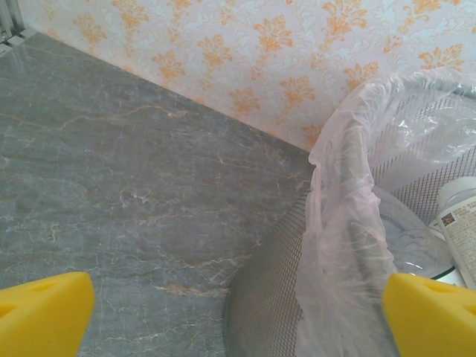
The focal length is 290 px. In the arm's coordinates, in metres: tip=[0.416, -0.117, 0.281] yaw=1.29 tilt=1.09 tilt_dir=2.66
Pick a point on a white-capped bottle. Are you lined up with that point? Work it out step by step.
White-capped bottle: at (455, 228)
Spot straight below the gripper: (151, 351)
Gap right in the picture ≈ 0.184 m
Gap up in the picture ≈ 0.068 m
Picture right, in the arm's axes = (cos(yaw), sin(yaw)) = (cos(1.29), sin(1.29)) = (0.277, 0.961)
Picture up, in the arm's axes = (-sin(yaw), cos(yaw)) = (-0.961, 0.277)
Move = gap right * picture right + gap up * picture up = 0.184 * (0.277, 0.961) + 0.068 * (-0.961, 0.277) = (-0.014, 0.196) m
New position = tip + move = (0.416, -0.117) + (-0.014, 0.196) = (0.402, 0.079) m
Length of the move = sqrt((-0.014)^2 + 0.196^2) = 0.196 m
Lined up (within 0.02 m)? 0.196 >= 0.02, so no
